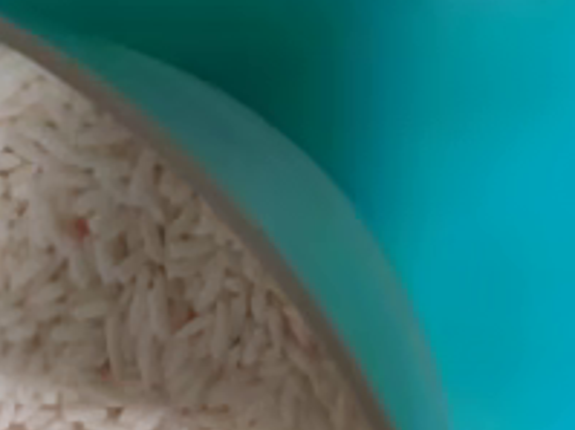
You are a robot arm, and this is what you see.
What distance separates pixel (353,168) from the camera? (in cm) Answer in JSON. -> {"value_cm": 14.8}
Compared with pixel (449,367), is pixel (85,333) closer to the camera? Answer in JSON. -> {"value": true}
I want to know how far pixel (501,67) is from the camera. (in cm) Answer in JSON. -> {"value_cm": 14.3}
